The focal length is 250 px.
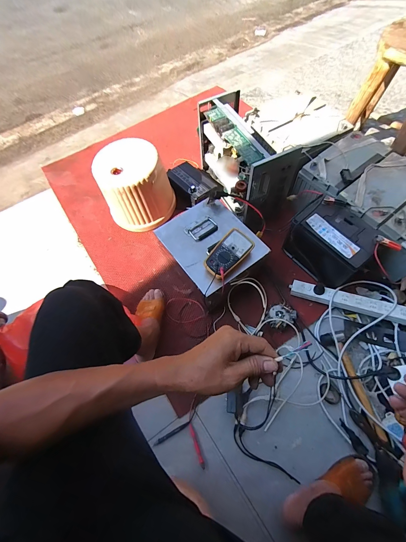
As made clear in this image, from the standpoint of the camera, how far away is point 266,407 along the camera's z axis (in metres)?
0.754

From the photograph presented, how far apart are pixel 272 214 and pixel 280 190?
121 millimetres

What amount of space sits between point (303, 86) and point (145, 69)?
105.2 centimetres

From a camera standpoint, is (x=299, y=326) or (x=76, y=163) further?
(x=76, y=163)

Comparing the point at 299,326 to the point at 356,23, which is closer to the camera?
the point at 299,326

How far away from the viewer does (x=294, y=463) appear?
71.4 cm

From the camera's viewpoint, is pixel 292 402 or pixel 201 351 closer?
pixel 201 351

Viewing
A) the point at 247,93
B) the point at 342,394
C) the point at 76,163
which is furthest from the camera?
the point at 247,93

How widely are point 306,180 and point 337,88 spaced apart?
982 mm

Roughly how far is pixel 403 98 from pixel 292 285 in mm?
1321

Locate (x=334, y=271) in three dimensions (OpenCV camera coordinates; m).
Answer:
(0.444, 0.001, 0.859)

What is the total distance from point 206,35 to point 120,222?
1857 mm

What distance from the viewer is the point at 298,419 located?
757 millimetres

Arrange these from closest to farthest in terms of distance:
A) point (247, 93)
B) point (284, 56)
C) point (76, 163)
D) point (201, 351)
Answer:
point (201, 351) → point (76, 163) → point (247, 93) → point (284, 56)

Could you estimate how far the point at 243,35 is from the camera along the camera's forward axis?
6.403 feet

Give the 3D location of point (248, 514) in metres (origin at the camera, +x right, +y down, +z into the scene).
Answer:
(0.120, 0.646, 0.673)

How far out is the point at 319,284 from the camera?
872 millimetres

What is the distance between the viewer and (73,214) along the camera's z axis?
1.135 metres

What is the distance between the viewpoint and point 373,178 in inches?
34.83

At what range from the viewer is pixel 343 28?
1.857 meters

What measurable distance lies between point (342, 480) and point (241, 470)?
261mm

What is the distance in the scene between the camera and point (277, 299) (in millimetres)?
905

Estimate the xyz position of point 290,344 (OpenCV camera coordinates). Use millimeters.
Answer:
(291, 245, 848)
